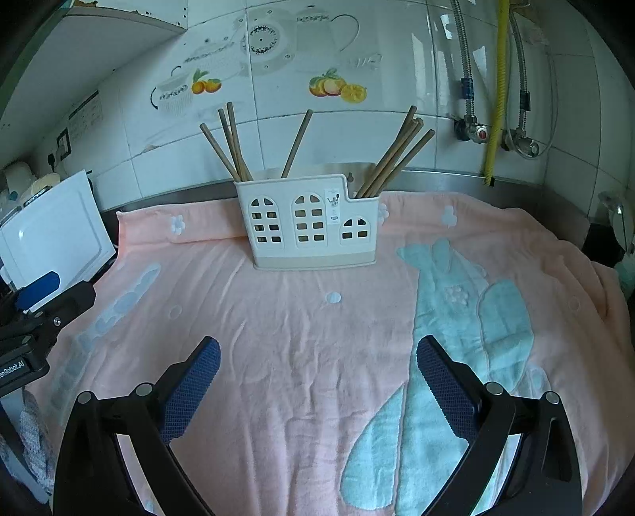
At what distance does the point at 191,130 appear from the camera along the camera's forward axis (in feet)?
1.25

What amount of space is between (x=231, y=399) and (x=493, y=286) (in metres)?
0.38

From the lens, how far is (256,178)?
0.35m

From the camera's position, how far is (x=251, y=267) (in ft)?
1.27

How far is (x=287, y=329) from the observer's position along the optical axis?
279mm

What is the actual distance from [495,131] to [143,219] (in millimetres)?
768

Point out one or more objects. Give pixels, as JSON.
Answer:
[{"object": "glossy white wall tiles", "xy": [444, 35]}]

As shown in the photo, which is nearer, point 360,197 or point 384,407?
point 384,407

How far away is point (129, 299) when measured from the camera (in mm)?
342

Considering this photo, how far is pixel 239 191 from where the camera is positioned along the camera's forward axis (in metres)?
0.31

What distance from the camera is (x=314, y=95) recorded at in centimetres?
34.7

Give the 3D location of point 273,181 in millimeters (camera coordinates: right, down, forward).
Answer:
(-55, -111, 291)

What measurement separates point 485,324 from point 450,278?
97mm

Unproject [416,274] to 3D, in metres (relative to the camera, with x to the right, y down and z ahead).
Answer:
(0.148, 0.007, 0.340)

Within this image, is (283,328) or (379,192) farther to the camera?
(379,192)

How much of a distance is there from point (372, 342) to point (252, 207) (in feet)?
0.76

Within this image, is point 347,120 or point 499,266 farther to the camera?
point 347,120

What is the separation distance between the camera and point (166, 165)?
1.399ft
